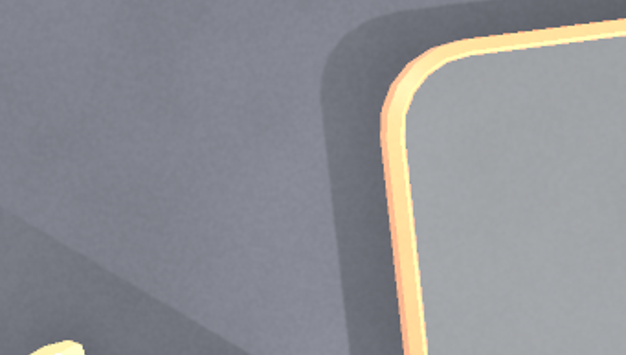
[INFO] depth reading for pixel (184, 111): 117 mm
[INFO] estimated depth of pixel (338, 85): 119 mm
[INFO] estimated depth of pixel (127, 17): 115 mm
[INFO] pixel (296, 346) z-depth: 122 mm
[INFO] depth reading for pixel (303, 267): 121 mm
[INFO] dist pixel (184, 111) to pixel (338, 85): 20 mm
